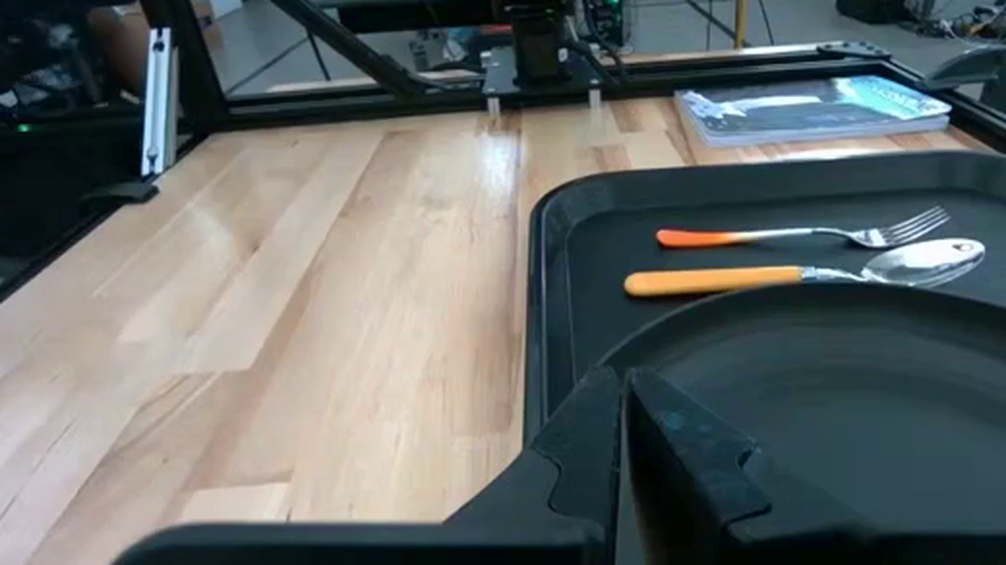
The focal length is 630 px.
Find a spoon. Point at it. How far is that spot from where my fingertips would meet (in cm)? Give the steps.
Where the fingertips would meet: pixel (629, 388), depth ≈ 10.9 cm
Spoon: pixel (931, 262), depth ≈ 37.5 cm
Forward = object depth - fingertip depth = 37.5 - 10.9 = 26.6 cm
Right of the fingertips ≈ 20.8 cm
Down from the fingertips ≈ -3.0 cm
Straight-line distance = √(forward² + right² + down²) = √(26.6² + 20.8² + (-3.0)²) = 33.9 cm
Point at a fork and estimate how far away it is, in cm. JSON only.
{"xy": [892, 237], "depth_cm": 40.6}
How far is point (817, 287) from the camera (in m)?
0.321
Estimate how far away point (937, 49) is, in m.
3.590
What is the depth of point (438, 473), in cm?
26.8
